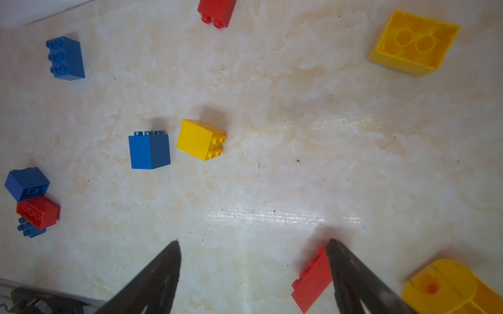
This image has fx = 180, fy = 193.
If the camera focused exactly on the yellow brick @ <414, 40>, would the blue brick @ <65, 54> be blurred because it lies in front of the focus or behind the focus?
[A] behind the focus [B] in front of the focus

[A]

Would the blue brick @ <65, 54> be right of centre in a horizontally flipped copy of this image?
[A] no [B] yes

[B]

Sliding the small red lego @ <310, 286> toward the blue brick @ <65, 54>? Push it right or left, as the camera sees it?
[A] right [B] left

[B]

If someone named the wrong side of the yellow brick @ <414, 40> for the small red lego @ <310, 286> from the camera's view, which side would a correction say: right or left?
[A] left [B] right

[A]

If the two objects were actually the same size, which would look bigger in the image, the blue brick @ <65, 54> or the yellow brick @ <414, 40>?
[A] the blue brick [B] the yellow brick

[B]

